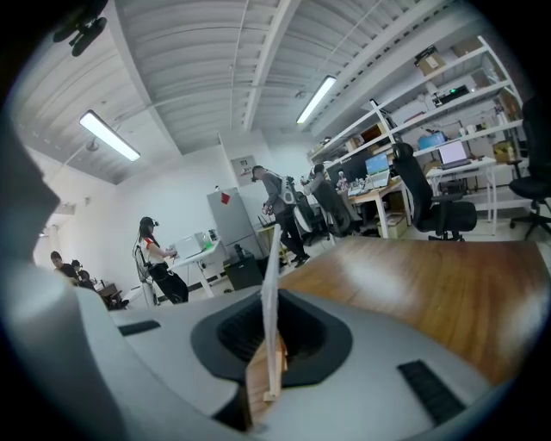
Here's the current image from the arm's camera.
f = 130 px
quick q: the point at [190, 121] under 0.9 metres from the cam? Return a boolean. False
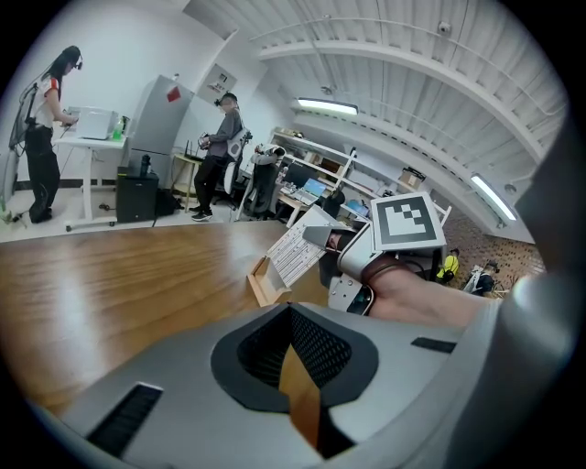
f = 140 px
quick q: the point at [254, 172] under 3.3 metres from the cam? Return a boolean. True
